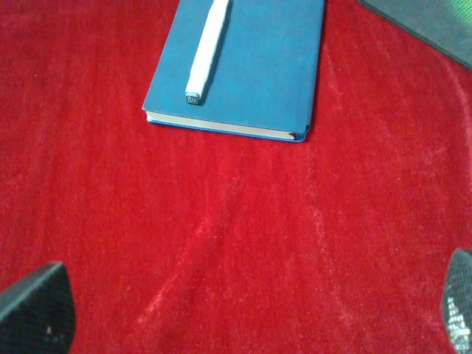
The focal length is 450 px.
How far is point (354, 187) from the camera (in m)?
0.395
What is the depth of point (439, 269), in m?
0.357
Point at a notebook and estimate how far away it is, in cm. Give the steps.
Location: (259, 88)
Edges: (161, 54), (315, 71)
Span in pixels = √((315 - 161)² + (71 - 54)²) = 155 px
True span ≈ 15.6 cm
Distance from the camera = focal length × true span / span in pixels = 450 × 15.6 / 155 = 45.3 cm
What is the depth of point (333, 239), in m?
0.371
